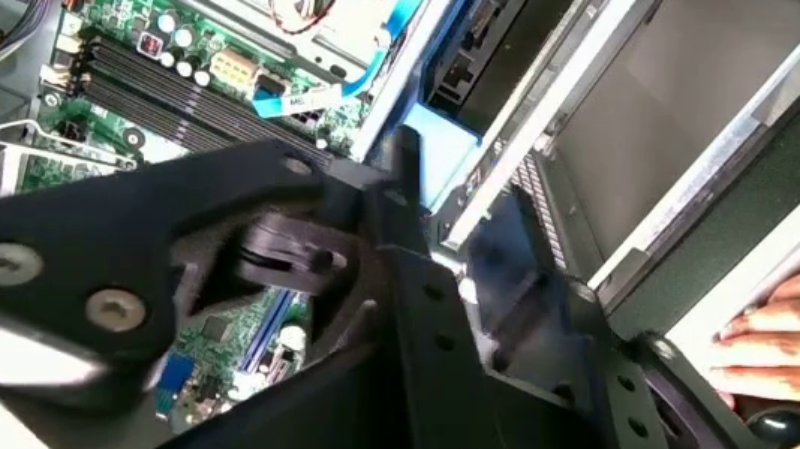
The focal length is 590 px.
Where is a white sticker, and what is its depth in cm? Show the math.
Pixel: (321, 98)
Opposite edges: (284, 106), (341, 94)
Span in the image = √((341 − 284)² + (106 − 94)²) = 58 px
True span ≈ 2.6 cm
Distance = focal length × true span / span in the image = 590 × 2.6 / 58 = 26.4 cm
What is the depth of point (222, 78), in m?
0.294
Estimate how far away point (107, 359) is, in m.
0.061
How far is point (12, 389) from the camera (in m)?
0.062
